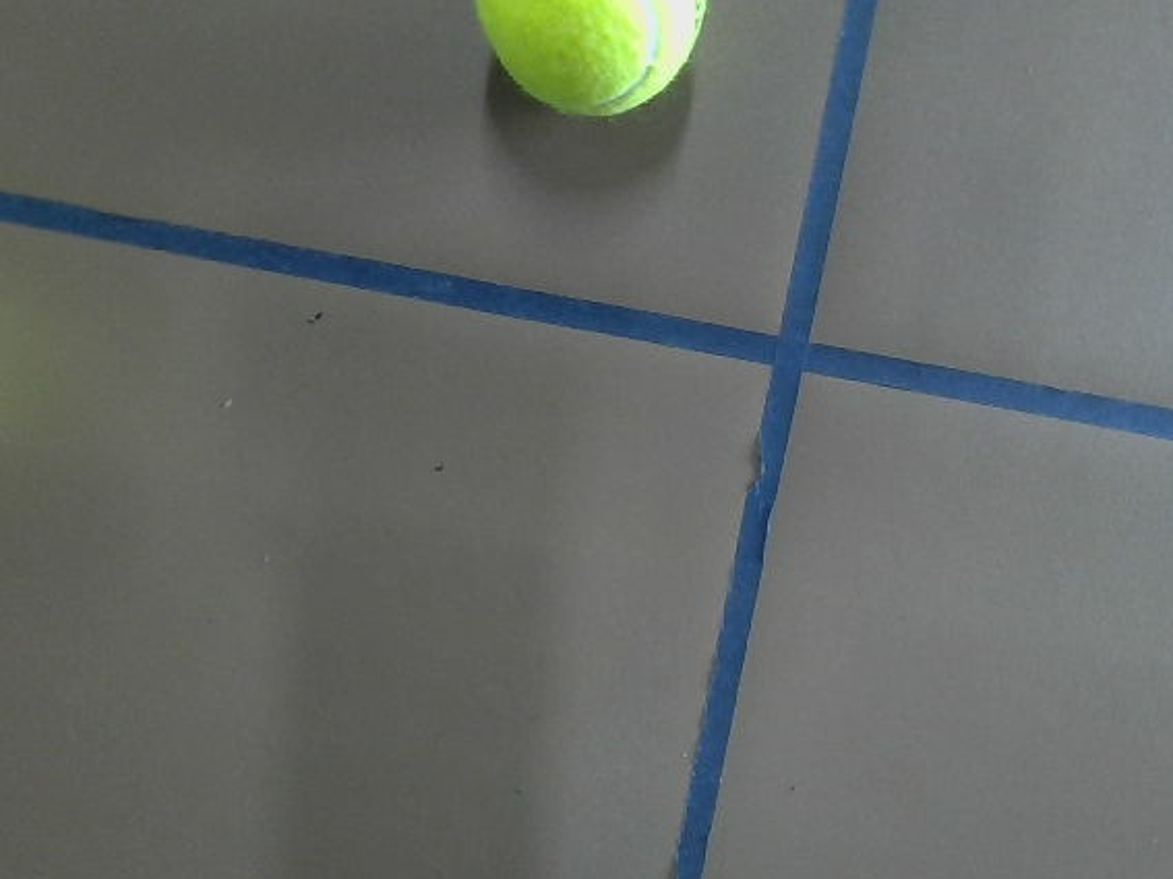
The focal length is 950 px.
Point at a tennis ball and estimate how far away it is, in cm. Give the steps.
Location: (590, 23)
Edge pixels: (485, 31), (698, 31)
Size in pixels = 698 - 485 = 213 px
Real size ≈ 6.1 cm
Depth = focal length · real size / size in pixels = 950 · 6.1 / 213 = 27.2 cm
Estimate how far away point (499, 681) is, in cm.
33.3
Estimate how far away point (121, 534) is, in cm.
33.0
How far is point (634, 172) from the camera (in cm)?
32.0
